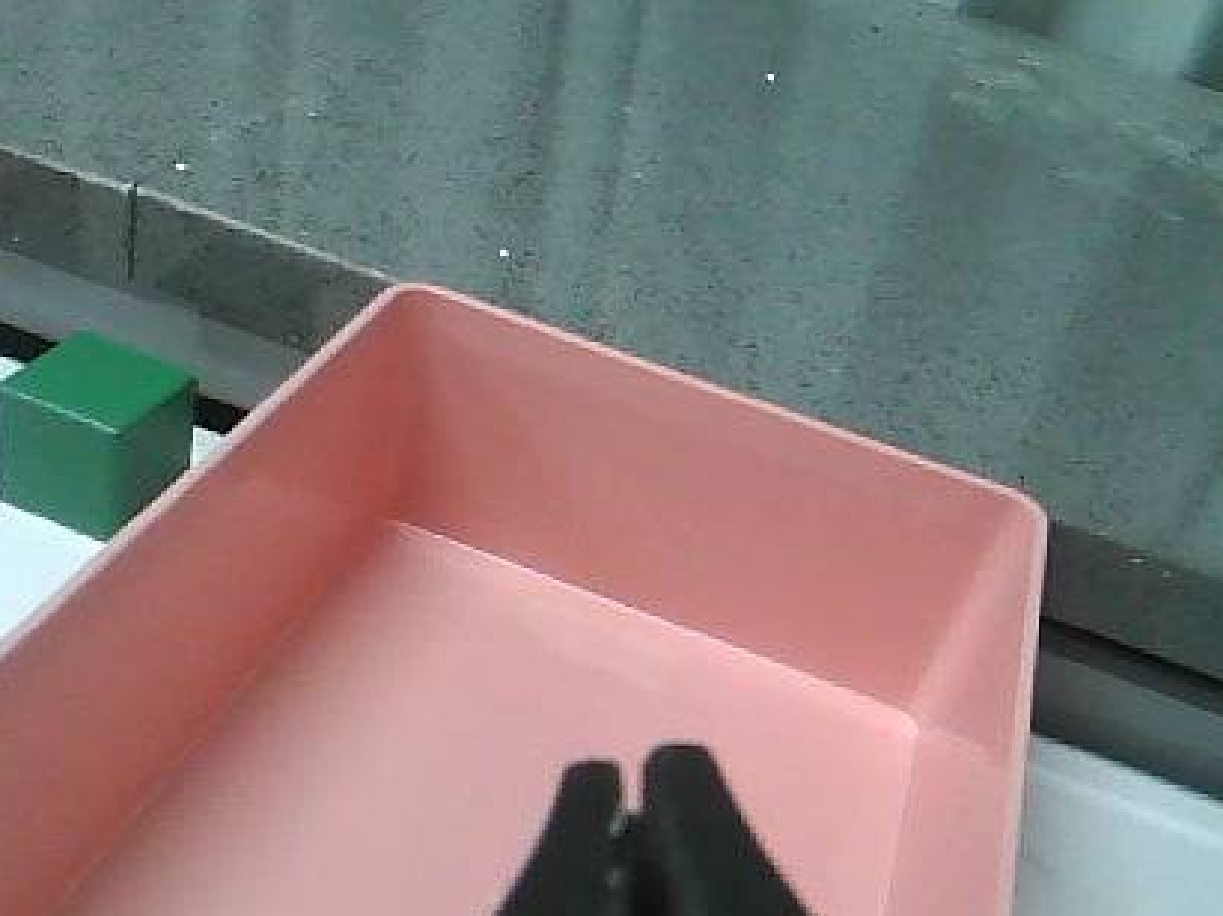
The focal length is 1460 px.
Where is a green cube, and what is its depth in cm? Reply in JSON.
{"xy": [90, 417], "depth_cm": 50.3}
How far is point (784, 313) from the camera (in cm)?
58.7
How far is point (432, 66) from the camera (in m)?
0.720
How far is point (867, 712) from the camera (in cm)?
53.9
